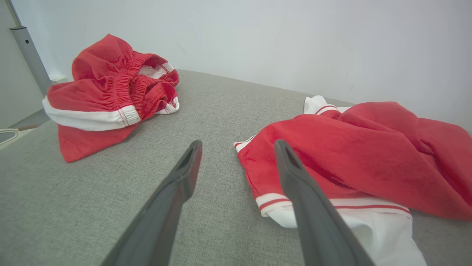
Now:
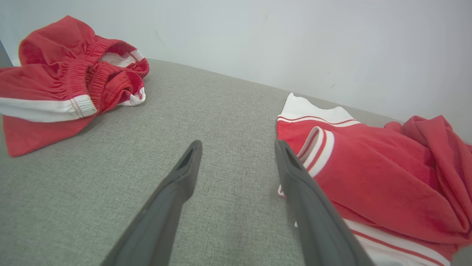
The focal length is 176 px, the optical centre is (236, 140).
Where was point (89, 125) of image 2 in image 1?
[132, 132]
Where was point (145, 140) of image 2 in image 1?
[182, 145]
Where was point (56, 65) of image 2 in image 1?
[104, 80]
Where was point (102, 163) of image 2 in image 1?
[147, 167]
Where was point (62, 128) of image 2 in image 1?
[110, 136]
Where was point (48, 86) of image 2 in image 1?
[98, 99]
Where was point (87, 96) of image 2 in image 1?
[132, 106]
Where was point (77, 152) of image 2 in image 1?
[124, 157]
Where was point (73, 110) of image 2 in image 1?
[120, 119]
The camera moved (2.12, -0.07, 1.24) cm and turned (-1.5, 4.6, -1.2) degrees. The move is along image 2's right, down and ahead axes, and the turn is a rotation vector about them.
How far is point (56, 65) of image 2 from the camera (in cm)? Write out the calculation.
Match in image 1: (104, 80)
Lens distortion: too large to triangulate
Depth by eye ≈ 18.7 cm
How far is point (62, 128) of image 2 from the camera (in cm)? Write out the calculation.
Match in image 1: (110, 136)
Lens distortion: too large to triangulate
Depth by eye ≈ 18.3 cm
